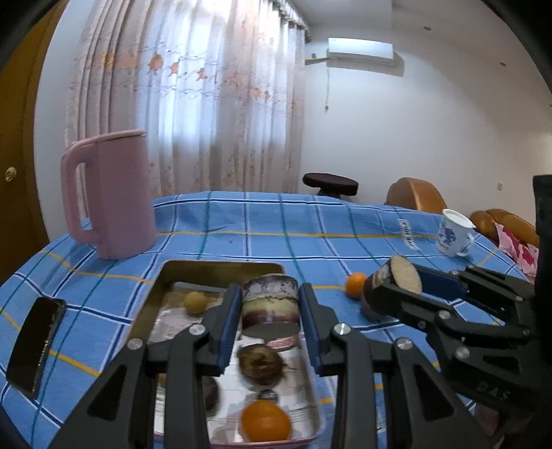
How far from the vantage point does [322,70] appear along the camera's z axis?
1.99 meters

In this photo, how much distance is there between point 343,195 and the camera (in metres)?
2.25

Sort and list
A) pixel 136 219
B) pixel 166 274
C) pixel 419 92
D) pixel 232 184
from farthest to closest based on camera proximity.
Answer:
pixel 419 92
pixel 232 184
pixel 136 219
pixel 166 274

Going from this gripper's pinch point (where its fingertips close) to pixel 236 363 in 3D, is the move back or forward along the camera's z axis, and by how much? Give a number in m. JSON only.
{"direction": "forward", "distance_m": 0.041}

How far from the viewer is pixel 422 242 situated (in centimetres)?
43.7

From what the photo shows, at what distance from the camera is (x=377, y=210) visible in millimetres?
464

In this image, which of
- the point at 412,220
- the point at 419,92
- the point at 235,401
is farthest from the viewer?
the point at 419,92

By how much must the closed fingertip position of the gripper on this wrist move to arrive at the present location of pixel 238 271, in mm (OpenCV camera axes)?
(-38, 9, 124)

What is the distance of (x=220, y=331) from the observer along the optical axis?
0.253ft

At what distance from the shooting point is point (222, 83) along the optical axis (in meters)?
1.13

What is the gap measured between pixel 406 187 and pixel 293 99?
1.54m

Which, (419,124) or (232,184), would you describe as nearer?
(232,184)

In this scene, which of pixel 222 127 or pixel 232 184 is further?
pixel 232 184

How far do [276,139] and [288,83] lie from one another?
2.200 feet

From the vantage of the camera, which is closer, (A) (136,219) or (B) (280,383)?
(B) (280,383)

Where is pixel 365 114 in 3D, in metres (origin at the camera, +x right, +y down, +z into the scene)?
(1.142, -1.449, 2.030)

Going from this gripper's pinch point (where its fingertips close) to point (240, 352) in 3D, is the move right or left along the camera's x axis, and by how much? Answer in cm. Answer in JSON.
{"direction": "left", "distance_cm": 2.6}

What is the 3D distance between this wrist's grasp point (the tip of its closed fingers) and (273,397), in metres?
0.10

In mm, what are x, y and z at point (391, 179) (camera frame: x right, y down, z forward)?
(1473, -685, 2191)

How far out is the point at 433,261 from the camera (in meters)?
0.36

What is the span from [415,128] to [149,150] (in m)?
2.65

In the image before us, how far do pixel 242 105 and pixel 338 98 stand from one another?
1.47 meters

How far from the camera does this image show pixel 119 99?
0.60 m

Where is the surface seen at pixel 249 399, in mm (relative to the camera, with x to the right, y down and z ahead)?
(-17, 137, 139)

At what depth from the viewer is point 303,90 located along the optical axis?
2.07 m

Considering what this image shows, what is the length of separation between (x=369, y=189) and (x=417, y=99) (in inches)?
53.54

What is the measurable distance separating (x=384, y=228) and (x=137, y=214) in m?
0.52
